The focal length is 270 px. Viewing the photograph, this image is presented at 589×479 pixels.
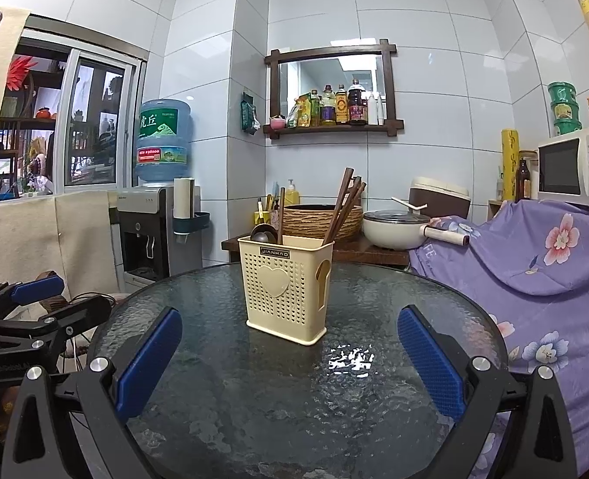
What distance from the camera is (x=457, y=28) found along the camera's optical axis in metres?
0.99

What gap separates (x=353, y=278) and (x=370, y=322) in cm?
25.6

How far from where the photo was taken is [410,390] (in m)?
0.28

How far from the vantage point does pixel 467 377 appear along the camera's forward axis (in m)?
0.07

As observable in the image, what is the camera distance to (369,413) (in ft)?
0.81

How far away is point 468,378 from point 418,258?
93.4cm

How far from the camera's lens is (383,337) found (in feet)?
1.34

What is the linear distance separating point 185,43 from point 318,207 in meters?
1.23

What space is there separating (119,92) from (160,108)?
15.19 inches

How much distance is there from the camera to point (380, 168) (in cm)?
133.9

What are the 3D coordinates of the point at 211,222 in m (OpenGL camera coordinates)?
(-0.401, 0.082, -1.256)

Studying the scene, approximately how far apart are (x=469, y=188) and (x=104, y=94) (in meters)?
1.97

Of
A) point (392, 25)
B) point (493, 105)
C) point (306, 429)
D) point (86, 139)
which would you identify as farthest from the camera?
point (392, 25)

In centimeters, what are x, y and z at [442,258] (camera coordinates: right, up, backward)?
(53.1, -7.0, -85.4)

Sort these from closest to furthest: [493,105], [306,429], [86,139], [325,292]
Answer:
1. [306,429]
2. [325,292]
3. [86,139]
4. [493,105]

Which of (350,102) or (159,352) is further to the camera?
(350,102)

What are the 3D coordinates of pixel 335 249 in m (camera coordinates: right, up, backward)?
(0.158, -0.039, -1.018)

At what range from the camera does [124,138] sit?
3.662 ft

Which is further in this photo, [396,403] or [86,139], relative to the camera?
[86,139]

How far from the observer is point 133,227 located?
1.07 meters

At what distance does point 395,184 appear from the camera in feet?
4.36

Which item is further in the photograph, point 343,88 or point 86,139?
point 343,88

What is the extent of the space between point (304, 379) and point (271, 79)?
1585mm
